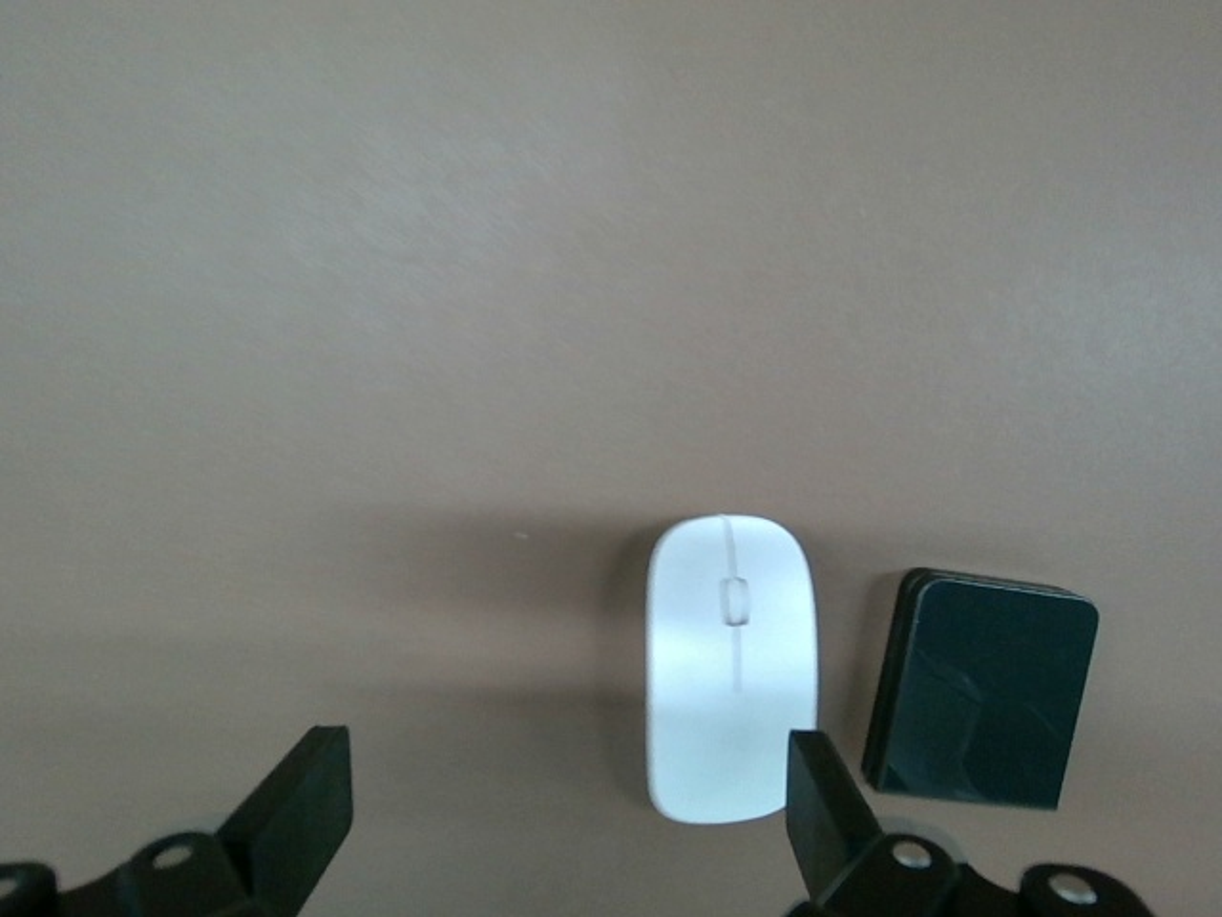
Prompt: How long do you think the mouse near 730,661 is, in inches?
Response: 4.5 in

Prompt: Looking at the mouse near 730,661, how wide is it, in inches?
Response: 2.4 in

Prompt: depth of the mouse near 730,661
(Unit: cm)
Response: 25.2 cm

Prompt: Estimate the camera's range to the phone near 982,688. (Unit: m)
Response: 0.276 m

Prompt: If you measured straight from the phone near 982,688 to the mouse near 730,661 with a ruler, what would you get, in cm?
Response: 10.3 cm

